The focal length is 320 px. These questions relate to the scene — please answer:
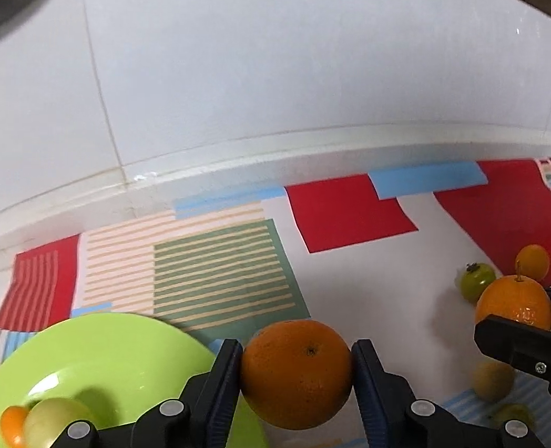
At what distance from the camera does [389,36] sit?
0.26 meters

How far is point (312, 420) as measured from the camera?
9.2 centimetres

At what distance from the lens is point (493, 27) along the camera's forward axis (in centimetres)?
26.0

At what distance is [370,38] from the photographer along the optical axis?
0.26 metres

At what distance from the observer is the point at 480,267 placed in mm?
198

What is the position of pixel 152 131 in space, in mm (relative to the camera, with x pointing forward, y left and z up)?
(267, 110, 85)

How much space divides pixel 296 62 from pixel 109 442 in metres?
0.29

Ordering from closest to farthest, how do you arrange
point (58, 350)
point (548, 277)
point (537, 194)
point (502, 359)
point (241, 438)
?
1. point (502, 359)
2. point (241, 438)
3. point (58, 350)
4. point (548, 277)
5. point (537, 194)

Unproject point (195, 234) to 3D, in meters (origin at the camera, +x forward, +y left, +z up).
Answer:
(0.274, 0.069, -0.008)

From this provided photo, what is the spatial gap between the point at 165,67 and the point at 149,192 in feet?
0.38

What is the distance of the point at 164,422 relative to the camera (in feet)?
0.22

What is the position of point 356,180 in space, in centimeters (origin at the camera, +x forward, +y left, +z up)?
(31.1, -7.9, 4.4)

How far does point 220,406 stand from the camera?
79mm

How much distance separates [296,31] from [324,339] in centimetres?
24.9

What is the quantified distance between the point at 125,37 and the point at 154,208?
6.33 inches

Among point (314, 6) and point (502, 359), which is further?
point (314, 6)

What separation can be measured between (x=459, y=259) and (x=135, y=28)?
32.8 cm

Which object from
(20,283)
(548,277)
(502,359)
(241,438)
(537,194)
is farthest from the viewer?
(537,194)

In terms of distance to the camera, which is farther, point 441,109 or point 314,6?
point 441,109

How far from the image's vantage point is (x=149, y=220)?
0.29 m

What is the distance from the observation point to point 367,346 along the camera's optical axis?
4.18 inches

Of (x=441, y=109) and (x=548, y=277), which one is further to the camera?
(x=441, y=109)

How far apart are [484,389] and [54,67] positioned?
1.268ft
